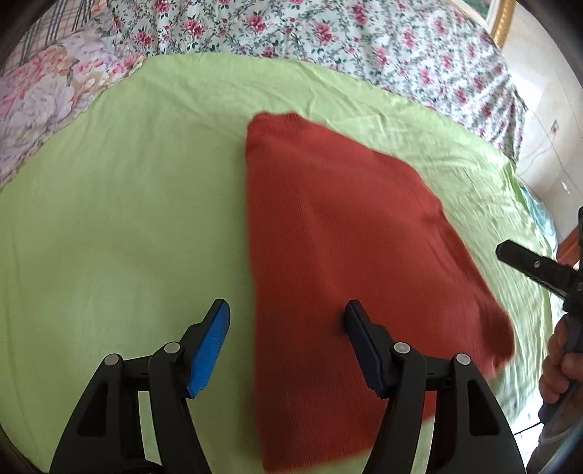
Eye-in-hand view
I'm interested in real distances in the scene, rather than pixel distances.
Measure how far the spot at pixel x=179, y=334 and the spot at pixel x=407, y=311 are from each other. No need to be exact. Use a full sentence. The distance of the spot at pixel x=179, y=334 from the spot at pixel x=407, y=311 is about 159 mm.
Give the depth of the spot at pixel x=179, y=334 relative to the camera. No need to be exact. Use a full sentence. Relative to the camera, the spot at pixel x=179, y=334 sits at a depth of 129 mm.
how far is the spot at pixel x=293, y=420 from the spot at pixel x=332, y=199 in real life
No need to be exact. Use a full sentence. A straight line from the spot at pixel x=332, y=199 to the spot at pixel x=293, y=420 would be 162 mm long.
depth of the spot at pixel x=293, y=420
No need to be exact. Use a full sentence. Measured from the camera, the spot at pixel x=293, y=420 is 92 mm away.
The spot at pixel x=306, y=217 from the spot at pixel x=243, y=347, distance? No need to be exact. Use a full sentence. The Euclidean distance from the spot at pixel x=306, y=217 to the spot at pixel x=243, y=347 measures 102 mm.
